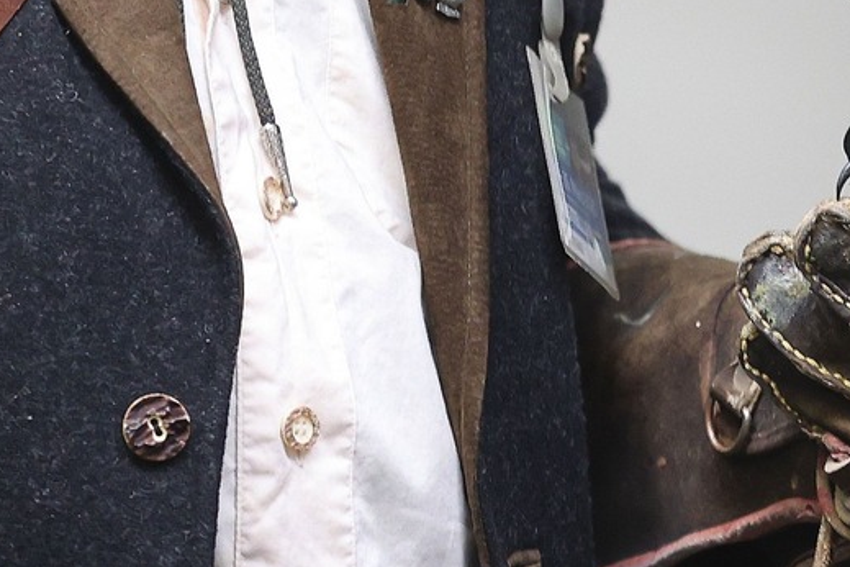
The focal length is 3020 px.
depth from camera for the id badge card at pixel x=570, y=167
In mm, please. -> Somewhere near 1369 millimetres.
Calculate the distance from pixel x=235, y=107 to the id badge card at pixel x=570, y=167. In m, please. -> Best guess: 0.202 metres.
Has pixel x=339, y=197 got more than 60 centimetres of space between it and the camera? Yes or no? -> yes
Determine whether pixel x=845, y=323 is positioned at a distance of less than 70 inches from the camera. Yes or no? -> yes
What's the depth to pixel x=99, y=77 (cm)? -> It's 120.5 centimetres away.
